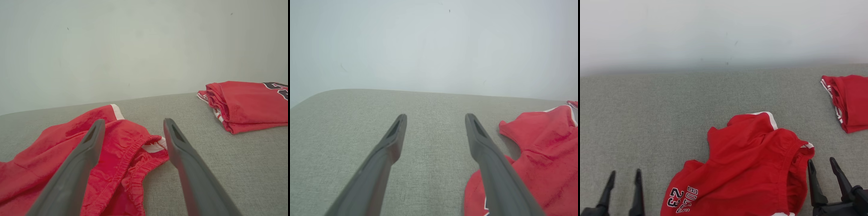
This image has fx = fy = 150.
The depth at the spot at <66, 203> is 2.1 in.
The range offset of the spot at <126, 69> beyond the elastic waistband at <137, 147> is 15.9 in.
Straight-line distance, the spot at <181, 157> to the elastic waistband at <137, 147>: 4.9 in.
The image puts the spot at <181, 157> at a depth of 3.0 in.
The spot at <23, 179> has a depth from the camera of 7.0 in.
